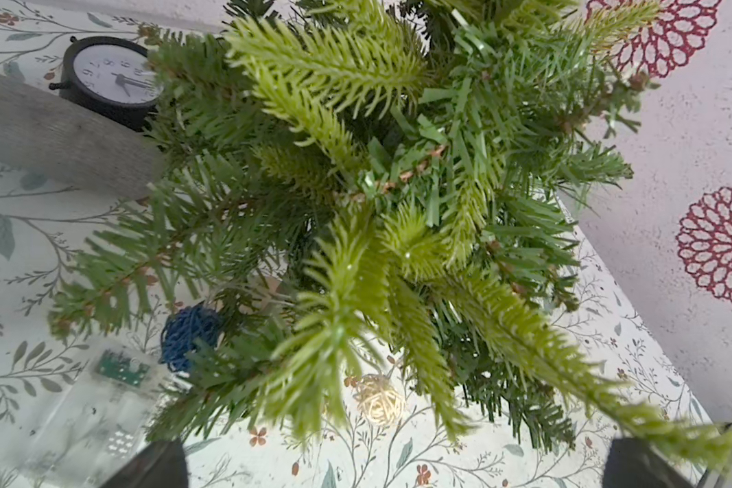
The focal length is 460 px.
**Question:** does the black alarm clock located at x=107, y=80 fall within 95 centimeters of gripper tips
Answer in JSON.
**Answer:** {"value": true}

